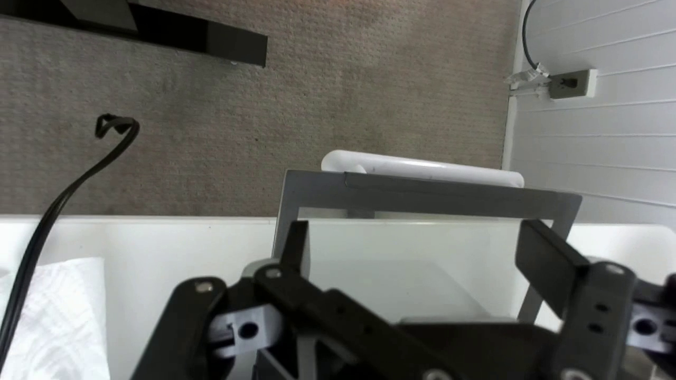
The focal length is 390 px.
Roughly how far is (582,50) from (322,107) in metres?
0.77

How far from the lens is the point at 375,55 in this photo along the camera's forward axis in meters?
1.12

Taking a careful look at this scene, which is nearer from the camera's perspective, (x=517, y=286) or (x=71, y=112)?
(x=517, y=286)

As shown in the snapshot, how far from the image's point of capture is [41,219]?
245 mm

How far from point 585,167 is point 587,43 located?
0.35 m

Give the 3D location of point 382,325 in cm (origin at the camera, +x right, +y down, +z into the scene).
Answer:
(0.9, 3.0, 8.8)

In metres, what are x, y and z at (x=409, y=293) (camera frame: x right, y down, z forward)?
(0.064, 0.096, 0.366)

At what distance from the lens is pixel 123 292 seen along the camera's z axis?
0.27 meters

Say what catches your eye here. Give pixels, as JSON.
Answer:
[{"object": "cable", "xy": [58, 203]}]

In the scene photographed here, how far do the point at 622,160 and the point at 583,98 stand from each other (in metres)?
0.21

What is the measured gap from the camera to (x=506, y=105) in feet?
4.40

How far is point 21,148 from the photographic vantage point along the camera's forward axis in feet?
2.81

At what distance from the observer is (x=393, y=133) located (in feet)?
3.89

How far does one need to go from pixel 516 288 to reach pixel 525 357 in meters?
0.37

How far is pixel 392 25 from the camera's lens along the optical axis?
113.0 cm

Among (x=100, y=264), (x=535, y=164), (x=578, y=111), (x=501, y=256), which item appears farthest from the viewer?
(x=535, y=164)

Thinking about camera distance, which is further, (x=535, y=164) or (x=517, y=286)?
(x=535, y=164)

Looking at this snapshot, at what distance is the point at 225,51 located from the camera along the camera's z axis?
88.5 cm
